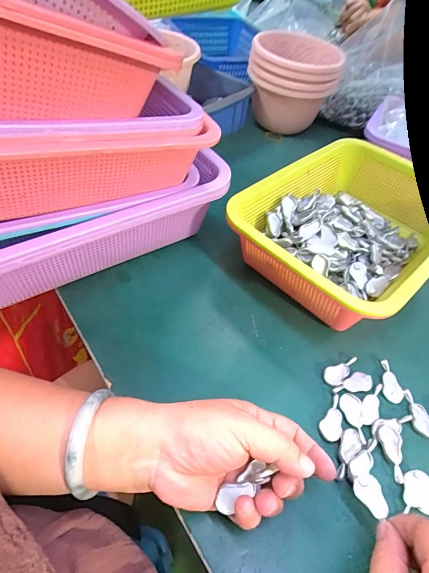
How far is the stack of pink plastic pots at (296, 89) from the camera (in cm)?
63.5
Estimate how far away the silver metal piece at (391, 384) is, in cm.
33.2
